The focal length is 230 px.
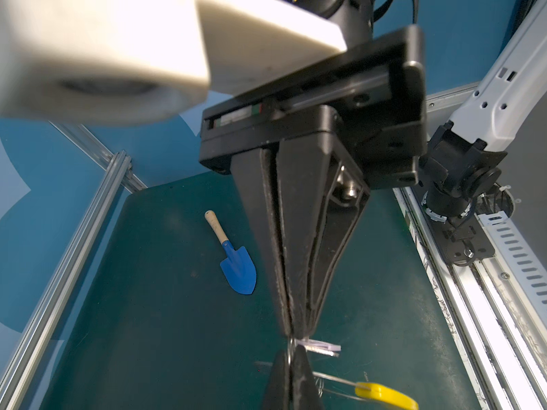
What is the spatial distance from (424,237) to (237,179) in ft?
1.30

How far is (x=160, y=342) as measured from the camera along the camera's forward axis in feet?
1.36

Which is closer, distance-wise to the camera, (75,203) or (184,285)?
(184,285)

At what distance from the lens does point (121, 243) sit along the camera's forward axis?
1.974 ft

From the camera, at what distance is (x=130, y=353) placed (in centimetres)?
42.1

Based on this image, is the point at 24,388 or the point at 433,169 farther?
the point at 24,388

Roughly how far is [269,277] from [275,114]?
6.5 centimetres

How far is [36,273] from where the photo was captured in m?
0.48

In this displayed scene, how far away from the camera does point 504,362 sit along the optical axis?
0.26m

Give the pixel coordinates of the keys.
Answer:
(321, 347)

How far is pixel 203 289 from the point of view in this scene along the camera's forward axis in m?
0.45

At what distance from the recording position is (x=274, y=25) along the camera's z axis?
6.8 centimetres

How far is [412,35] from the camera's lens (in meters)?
0.07

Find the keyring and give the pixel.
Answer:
(383, 393)

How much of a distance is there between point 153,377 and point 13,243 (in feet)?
1.20

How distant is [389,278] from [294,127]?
352 millimetres

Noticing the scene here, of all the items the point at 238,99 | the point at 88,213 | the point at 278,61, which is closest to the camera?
the point at 278,61

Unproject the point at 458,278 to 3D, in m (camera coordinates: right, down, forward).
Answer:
(0.284, 0.105, 0.328)

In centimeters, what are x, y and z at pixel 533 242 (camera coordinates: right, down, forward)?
(39.8, 5.2, 32.5)
